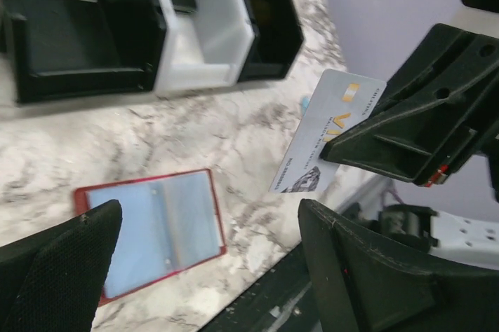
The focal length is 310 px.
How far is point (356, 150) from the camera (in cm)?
20.1
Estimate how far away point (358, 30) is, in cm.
69.5
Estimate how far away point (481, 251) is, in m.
0.401
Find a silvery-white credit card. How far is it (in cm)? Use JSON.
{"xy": [347, 94], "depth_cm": 17.6}
